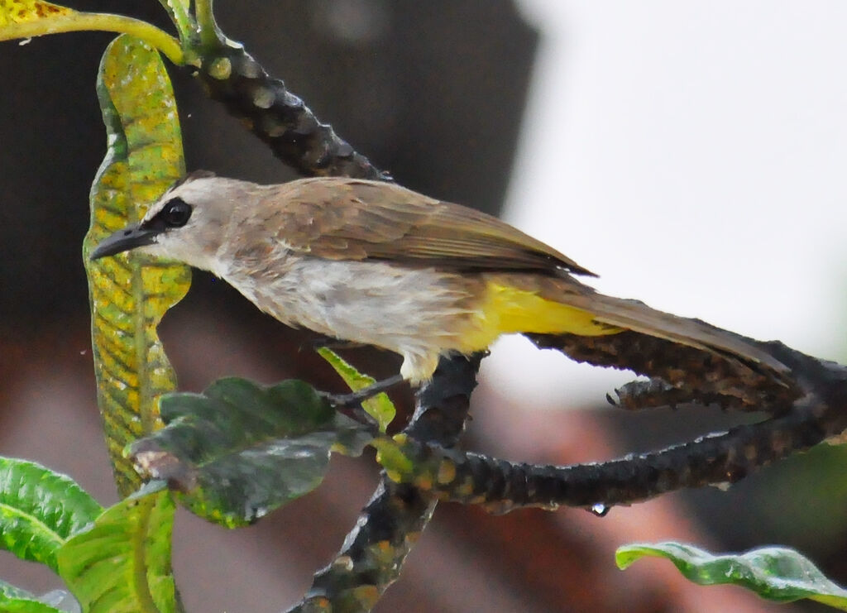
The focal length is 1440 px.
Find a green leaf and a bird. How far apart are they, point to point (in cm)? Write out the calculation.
Green leaf: at (131, 274), depth ≈ 38.4 cm
Bird: at (394, 267), depth ≈ 40.8 cm
Difference across the image ≈ 7.0 cm
Depth difference = 40.8 - 38.4 = 2.4 cm
Distance = √(difference across the image² + depth difference²) = √(7.0² + 2.4²) = 7.4 cm
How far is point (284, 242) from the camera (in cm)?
40.6
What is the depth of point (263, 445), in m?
0.295
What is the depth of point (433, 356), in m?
0.405
